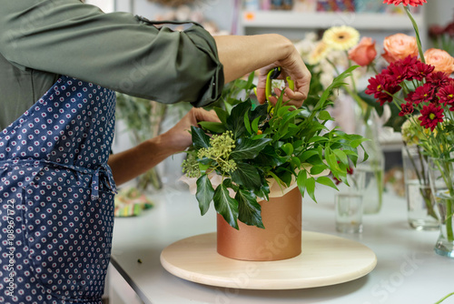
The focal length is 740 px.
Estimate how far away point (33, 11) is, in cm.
108.5
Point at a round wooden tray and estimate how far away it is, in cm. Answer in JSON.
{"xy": [271, 273], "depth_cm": 124.1}
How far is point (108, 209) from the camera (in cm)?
128.7
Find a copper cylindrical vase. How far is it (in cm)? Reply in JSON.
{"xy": [267, 238], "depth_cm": 129.7}
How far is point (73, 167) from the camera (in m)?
1.214
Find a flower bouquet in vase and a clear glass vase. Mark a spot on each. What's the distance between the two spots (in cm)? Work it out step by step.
Flower bouquet in vase: at (265, 171), depth ≈ 125.5 cm
Clear glass vase: at (372, 161), depth ≈ 189.1 cm
Offset across the image ≈ 30.7 cm
Depth offset = 189.1 − 125.5 = 63.6 cm
Distance = √(offset across the image² + depth offset²) = √(30.7² + 63.6²) = 70.6 cm
